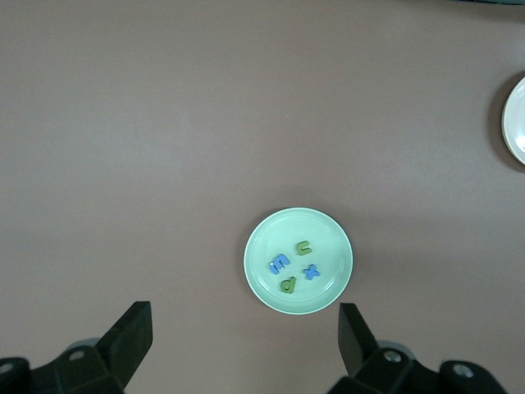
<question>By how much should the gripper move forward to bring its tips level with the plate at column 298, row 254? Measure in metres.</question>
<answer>0.434 metres</answer>
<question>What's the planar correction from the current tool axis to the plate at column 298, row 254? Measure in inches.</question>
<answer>right: 2.8 inches; down: 3.1 inches</answer>
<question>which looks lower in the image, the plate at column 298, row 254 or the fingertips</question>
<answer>the fingertips</answer>
